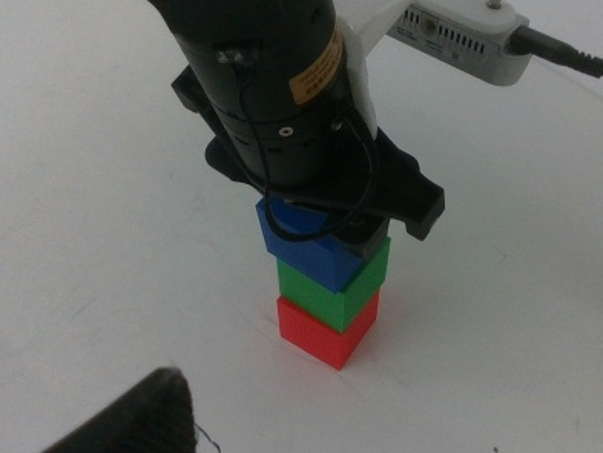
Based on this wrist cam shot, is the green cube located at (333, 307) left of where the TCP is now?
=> yep
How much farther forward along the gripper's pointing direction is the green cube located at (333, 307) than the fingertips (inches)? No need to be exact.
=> 11
